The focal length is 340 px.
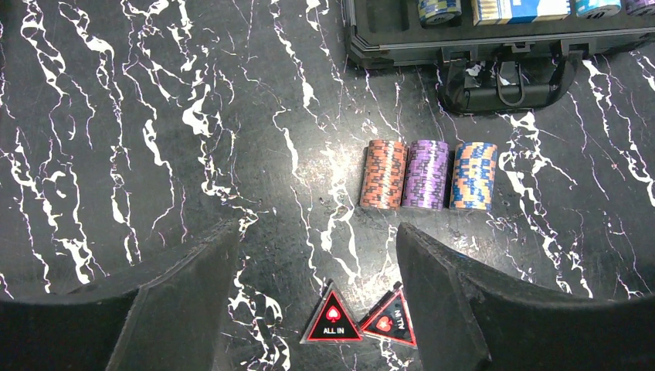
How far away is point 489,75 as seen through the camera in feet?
1.198

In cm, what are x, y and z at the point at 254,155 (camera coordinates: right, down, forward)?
(-7.3, -3.6, 36.4)

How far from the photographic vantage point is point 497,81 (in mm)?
351

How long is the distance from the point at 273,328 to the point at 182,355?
0.911ft

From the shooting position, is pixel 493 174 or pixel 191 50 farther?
pixel 191 50

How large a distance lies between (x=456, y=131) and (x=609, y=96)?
185 millimetres

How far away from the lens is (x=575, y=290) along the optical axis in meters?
0.358

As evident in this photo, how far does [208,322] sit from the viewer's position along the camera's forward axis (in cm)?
11.2

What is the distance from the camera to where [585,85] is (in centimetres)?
37.8

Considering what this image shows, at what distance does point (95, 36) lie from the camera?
0.370 meters

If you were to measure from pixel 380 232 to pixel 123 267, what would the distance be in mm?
276

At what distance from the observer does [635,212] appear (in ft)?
1.204

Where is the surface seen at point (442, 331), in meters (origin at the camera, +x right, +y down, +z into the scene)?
(0.034, 0.041, 0.094)

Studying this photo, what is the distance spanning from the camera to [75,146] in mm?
360

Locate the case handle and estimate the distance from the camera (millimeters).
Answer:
(503, 90), 351 millimeters

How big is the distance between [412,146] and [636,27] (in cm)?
24.8
